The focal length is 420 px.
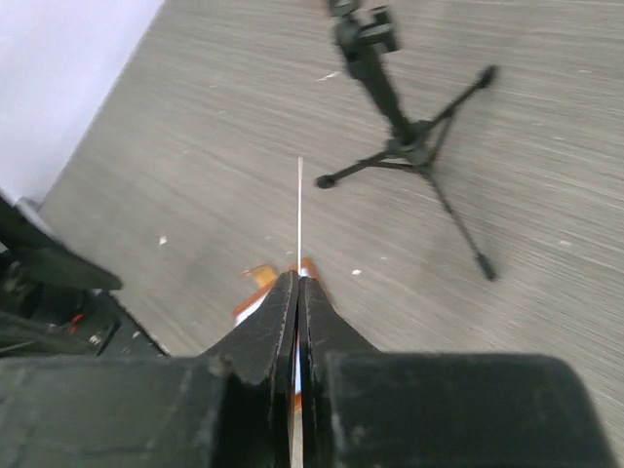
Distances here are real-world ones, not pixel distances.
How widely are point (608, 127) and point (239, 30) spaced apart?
480 millimetres

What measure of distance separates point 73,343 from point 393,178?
1.002ft

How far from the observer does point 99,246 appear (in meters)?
0.60

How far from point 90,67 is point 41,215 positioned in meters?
0.28

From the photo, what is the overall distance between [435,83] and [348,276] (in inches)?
8.39

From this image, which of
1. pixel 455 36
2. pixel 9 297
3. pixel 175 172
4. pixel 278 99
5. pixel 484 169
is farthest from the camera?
pixel 175 172

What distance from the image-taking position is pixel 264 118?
1.720 feet

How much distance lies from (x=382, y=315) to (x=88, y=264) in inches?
9.64

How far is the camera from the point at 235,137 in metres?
0.54

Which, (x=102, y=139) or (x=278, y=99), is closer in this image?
(x=278, y=99)

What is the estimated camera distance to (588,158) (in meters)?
0.34

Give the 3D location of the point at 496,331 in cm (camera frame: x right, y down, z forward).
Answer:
(14.4, 7.7, 33.0)

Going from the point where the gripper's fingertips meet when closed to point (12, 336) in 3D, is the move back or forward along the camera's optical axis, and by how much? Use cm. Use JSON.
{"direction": "forward", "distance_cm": 12.4}

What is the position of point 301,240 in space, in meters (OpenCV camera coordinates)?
(-0.011, 0.007, 0.441)

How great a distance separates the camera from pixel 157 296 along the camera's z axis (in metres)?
0.52

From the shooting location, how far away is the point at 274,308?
0.11 metres

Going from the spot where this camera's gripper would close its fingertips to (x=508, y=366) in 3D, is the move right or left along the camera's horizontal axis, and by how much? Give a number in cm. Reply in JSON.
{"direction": "right", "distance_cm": 2.1}

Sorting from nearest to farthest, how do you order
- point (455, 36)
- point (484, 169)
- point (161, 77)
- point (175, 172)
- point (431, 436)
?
1. point (431, 436)
2. point (484, 169)
3. point (455, 36)
4. point (175, 172)
5. point (161, 77)

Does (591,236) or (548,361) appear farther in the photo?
(591,236)

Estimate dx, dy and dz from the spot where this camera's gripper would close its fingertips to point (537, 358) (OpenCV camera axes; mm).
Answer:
(24, -7, -115)

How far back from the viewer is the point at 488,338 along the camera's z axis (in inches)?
13.05

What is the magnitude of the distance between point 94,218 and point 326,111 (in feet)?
1.30

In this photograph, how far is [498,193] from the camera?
362mm

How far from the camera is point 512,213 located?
35.2 cm

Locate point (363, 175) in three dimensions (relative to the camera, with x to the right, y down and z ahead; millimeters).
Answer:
(52, -59, 431)

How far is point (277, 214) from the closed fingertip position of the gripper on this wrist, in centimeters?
32.2

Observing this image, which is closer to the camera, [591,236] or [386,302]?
[591,236]
